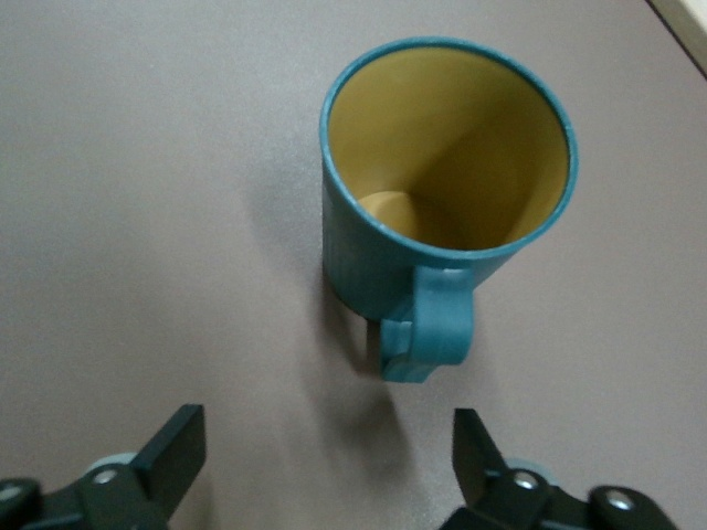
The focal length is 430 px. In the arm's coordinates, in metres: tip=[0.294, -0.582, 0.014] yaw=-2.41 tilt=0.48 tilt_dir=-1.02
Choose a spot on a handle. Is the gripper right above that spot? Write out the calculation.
Handle: pixel (425, 336)
Spot straight below the gripper: (328, 432)
Offset right in the picture: about 0.026 m
Offset up in the picture: about 0.024 m
Picture right, in the arm's axes = (cos(yaw), sin(yaw)) = (cos(-2.41), sin(-2.41)) = (-0.744, -0.668)
Picture up, in the arm's axes = (-sin(yaw), cos(yaw)) = (0.668, -0.744)
Move = offset right * picture right + offset up * picture up = 0.026 * (-0.744, -0.668) + 0.024 * (0.668, -0.744) = (-0.003, -0.035) m
Goal = tip + move = (0.294, -0.582) + (-0.003, -0.035) = (0.291, -0.617) m
Distance to move = sqrt((-0.003)^2 + (-0.035)^2) = 0.035 m
Lined up (within 0.02 m)? 0.035 >= 0.02, so no
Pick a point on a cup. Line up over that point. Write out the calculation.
Cup: pixel (450, 146)
Spot straight below the gripper: (328, 432)
Offset right in the picture: about 0.052 m
Offset up in the picture: about 0.118 m
Picture right, in the arm's axes = (cos(yaw), sin(yaw)) = (cos(-2.41), sin(-2.41)) = (-0.744, -0.668)
Picture up, in the arm's axes = (-sin(yaw), cos(yaw)) = (0.668, -0.744)
Move = offset right * picture right + offset up * picture up = 0.052 * (-0.744, -0.668) + 0.118 * (0.668, -0.744) = (0.040, -0.123) m
Goal = tip + move = (0.294, -0.582) + (0.040, -0.123) = (0.334, -0.705) m
Distance to move = sqrt(0.040^2 + (-0.123)^2) = 0.129 m
Lined up to begin with (within 0.02 m)? 0.129 >= 0.02, so no
